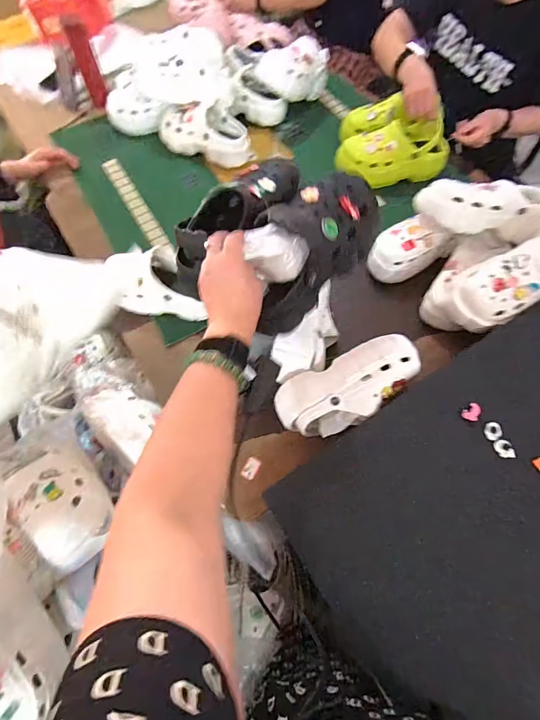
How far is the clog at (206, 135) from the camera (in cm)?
105.8
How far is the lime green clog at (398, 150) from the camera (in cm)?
97.1
